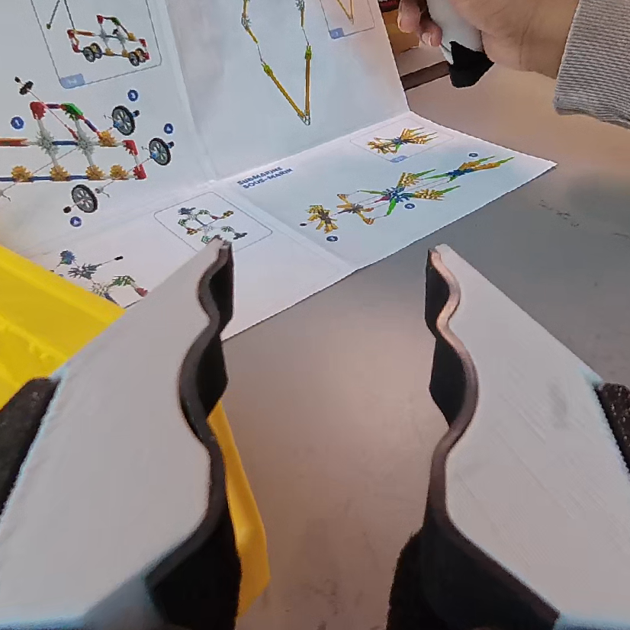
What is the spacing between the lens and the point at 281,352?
0.29 meters

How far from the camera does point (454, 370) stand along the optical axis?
0.10m

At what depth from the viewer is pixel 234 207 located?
407mm

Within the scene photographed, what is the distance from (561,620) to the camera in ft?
0.20

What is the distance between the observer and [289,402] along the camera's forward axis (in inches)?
10.48

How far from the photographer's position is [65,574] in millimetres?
67

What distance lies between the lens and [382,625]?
189mm

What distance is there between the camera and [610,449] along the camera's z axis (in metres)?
0.08
